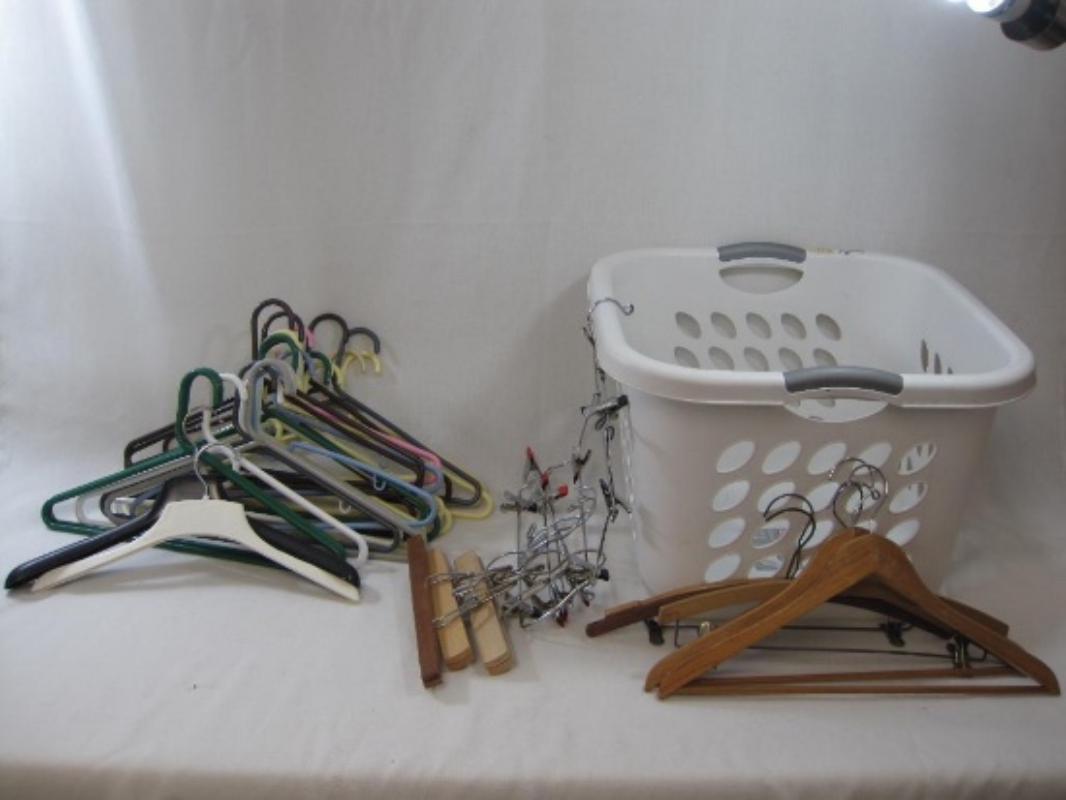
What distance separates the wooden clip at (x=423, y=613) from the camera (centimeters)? 124.2 cm
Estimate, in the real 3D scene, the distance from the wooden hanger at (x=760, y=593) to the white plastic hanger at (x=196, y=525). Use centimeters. 63.5 cm
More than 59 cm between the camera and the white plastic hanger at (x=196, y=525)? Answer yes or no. Yes
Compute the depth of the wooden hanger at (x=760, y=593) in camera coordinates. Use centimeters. 119.3 cm
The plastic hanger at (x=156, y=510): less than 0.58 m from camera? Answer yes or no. No
